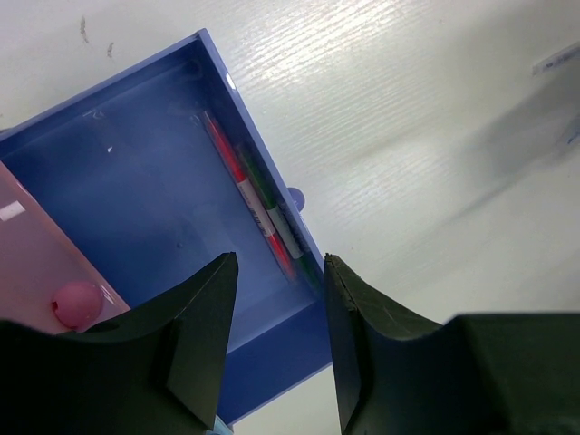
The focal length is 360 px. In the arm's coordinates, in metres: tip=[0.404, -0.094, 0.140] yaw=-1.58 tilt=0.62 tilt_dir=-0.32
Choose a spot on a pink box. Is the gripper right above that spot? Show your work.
Pink box: pixel (41, 262)
Where the gripper would land: (247, 198)
Offset right in the picture ~ -0.096 m
Offset up in the picture ~ 0.001 m
Picture right, in the arm's axes = (cos(yaw), sin(yaw)) = (cos(-1.58), sin(-1.58)) = (-0.009, -1.000)
Picture up, in the arm's axes = (-sin(yaw), cos(yaw)) = (1.000, -0.009)
Move = offset right * picture right + offset up * picture up = -0.096 * (-0.009, -1.000) + 0.001 * (1.000, -0.009) = (0.002, 0.096) m
New position = tip + move = (0.404, -0.094) + (0.002, 0.096) = (0.406, 0.002) m
Length of the move = sqrt(0.002**2 + 0.096**2) = 0.096 m
Lined up (within 0.02 m)? 0.096 >= 0.02, so no
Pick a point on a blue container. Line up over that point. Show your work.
Blue container: pixel (121, 162)
Where the gripper would land: (247, 198)
Offset right in the picture ~ -0.083 m
Offset up in the picture ~ 0.029 m
Picture right, in the arm's axes = (cos(yaw), sin(yaw)) = (cos(-1.58), sin(-1.58)) = (-0.009, -1.000)
Picture up, in the arm's axes = (-sin(yaw), cos(yaw)) = (1.000, -0.009)
Move = offset right * picture right + offset up * picture up = -0.083 * (-0.009, -1.000) + 0.029 * (1.000, -0.009) = (0.030, 0.083) m
New position = tip + move = (0.404, -0.094) + (0.030, 0.083) = (0.434, -0.011) m
Length of the move = sqrt(0.030**2 + 0.083**2) = 0.088 m
Already lined up (within 0.02 m)? 0.088 >= 0.02, so no
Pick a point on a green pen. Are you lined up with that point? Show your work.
Green pen: pixel (266, 197)
Where the gripper would land: (247, 198)
Offset right in the picture ~ 0.014 m
Offset up in the picture ~ 0.000 m
Picture right, in the arm's axes = (cos(yaw), sin(yaw)) = (cos(-1.58), sin(-1.58)) = (-0.009, -1.000)
Picture up, in the arm's axes = (-sin(yaw), cos(yaw)) = (1.000, -0.009)
Move = offset right * picture right + offset up * picture up = 0.014 * (-0.009, -1.000) + 0.000 * (1.000, -0.009) = (0.000, -0.014) m
New position = tip + move = (0.404, -0.094) + (0.000, -0.014) = (0.404, -0.108) m
Length of the move = sqrt(0.000**2 + (-0.014)**2) = 0.014 m
Lined up (within 0.02 m)? 0.014 < 0.02, so yes
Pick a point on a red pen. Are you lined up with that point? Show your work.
Red pen: pixel (218, 138)
Where the gripper would land: (247, 198)
Offset right in the picture ~ -0.018 m
Offset up in the picture ~ 0.044 m
Picture right, in the arm's axes = (cos(yaw), sin(yaw)) = (cos(-1.58), sin(-1.58)) = (-0.009, -1.000)
Picture up, in the arm's axes = (-sin(yaw), cos(yaw)) = (1.000, -0.009)
Move = offset right * picture right + offset up * picture up = -0.018 * (-0.009, -1.000) + 0.044 * (1.000, -0.009) = (0.044, 0.018) m
New position = tip + move = (0.404, -0.094) + (0.044, 0.018) = (0.448, -0.076) m
Length of the move = sqrt(0.044**2 + 0.018**2) = 0.048 m
Lined up (within 0.02 m)? 0.048 >= 0.02, so no
